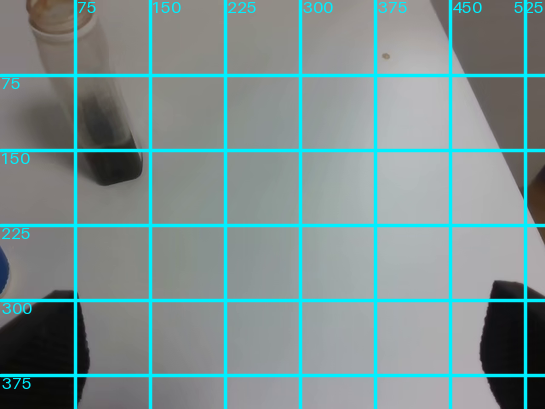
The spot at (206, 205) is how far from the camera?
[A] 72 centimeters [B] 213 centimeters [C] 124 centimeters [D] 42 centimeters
D
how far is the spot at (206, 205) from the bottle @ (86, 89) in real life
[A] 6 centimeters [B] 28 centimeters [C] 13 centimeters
C
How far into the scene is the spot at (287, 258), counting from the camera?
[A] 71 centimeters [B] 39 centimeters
B
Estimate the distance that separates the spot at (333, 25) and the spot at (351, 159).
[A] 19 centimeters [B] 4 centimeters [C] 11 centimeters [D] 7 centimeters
A
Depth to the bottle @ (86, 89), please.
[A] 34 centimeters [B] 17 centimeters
A
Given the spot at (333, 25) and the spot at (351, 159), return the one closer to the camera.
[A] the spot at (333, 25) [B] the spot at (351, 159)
B
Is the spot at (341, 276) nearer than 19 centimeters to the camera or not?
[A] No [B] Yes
A
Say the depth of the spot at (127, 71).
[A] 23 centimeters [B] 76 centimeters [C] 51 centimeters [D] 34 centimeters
C
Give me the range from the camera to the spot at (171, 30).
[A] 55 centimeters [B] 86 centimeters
A
